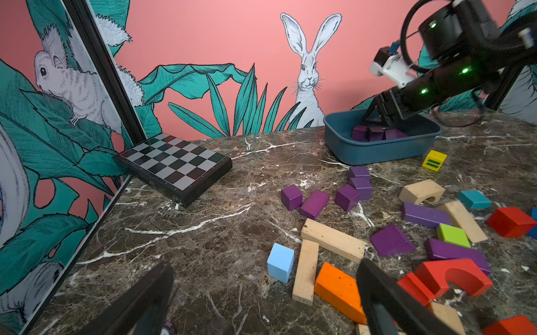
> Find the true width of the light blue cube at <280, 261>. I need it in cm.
That'd be about 3.2 cm.
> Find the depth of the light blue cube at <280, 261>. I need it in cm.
Estimated at 24.3 cm.
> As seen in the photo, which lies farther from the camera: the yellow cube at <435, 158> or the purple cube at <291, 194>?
The farther one is the yellow cube.
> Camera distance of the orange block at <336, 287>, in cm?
21.6 cm, roughly.
